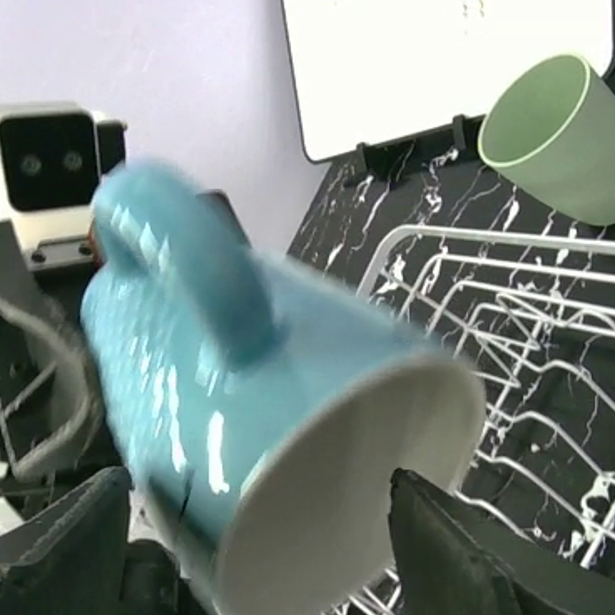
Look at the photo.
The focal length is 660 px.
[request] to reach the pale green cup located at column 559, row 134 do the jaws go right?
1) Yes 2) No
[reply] 1
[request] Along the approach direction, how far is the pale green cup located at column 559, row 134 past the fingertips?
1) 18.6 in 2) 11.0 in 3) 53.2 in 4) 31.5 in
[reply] 2
